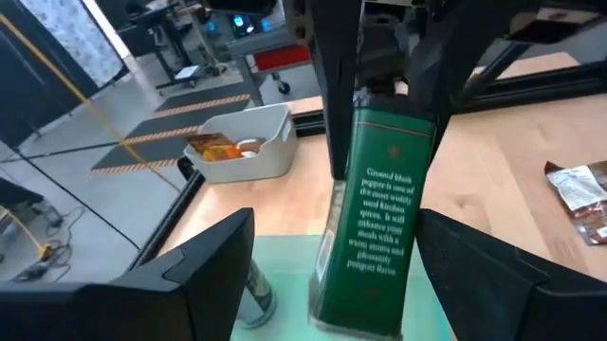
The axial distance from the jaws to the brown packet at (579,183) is twenty-four centimetres.
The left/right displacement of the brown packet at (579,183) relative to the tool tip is thirty-one centimetres right.
